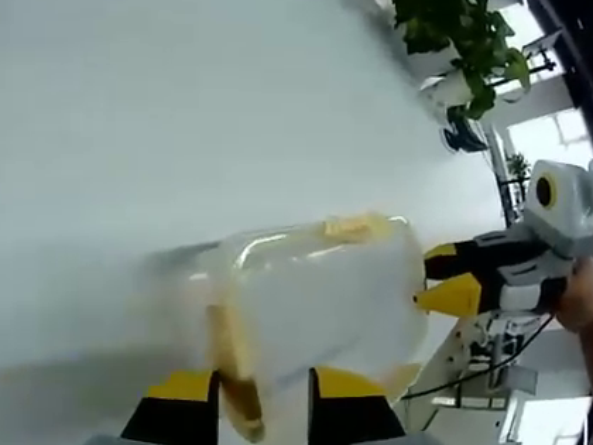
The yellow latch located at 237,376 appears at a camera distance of 4.0 inches.
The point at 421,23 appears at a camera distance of 18.3 inches.
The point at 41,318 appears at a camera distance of 4.0 inches.
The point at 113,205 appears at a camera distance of 5.6 inches.
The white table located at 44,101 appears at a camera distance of 4.6 inches.
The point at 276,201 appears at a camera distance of 8.9 inches.
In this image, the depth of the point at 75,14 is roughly 5.0 inches.
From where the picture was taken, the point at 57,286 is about 4.4 inches away.
